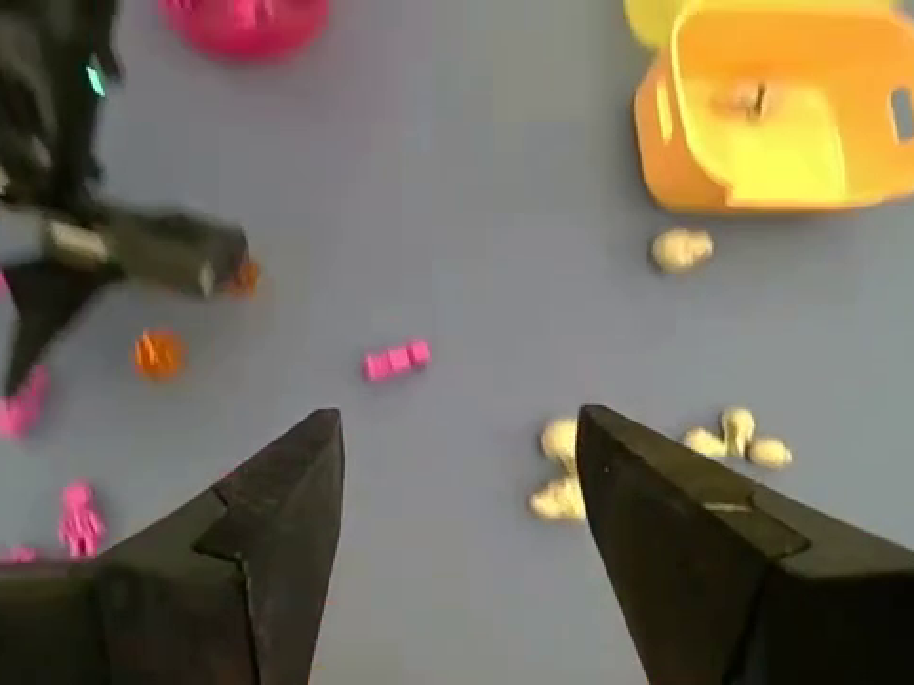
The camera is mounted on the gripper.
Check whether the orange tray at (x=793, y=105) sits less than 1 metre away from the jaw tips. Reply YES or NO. YES
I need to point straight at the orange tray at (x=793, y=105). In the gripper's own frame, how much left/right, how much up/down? 0.237 m right, then 0.059 m up
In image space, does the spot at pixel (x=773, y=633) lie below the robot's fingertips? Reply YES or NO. YES
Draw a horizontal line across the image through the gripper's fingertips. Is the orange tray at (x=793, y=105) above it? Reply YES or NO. YES
